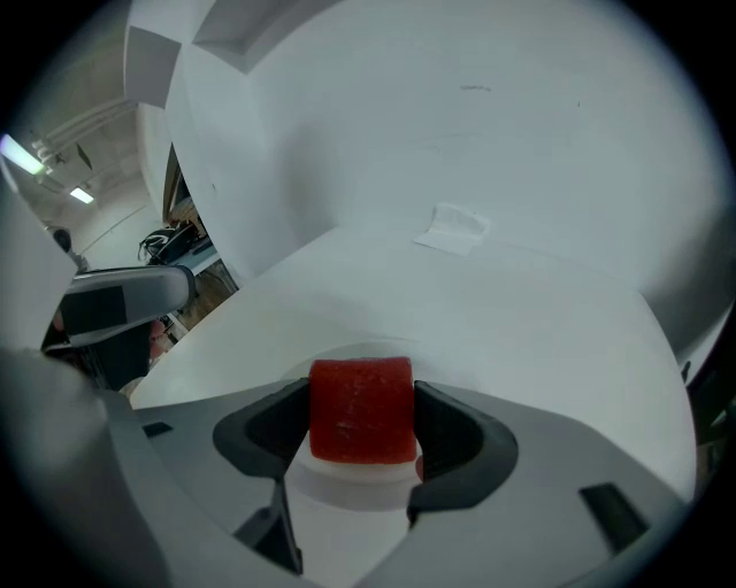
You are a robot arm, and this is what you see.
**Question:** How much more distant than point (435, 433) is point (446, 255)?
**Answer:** around 21.7 cm

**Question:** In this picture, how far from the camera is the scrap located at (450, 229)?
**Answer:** around 31.4 cm

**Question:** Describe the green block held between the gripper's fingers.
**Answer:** The held block is red, not green.

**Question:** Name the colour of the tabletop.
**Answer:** White

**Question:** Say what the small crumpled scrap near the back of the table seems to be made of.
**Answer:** Paper or thin tissue

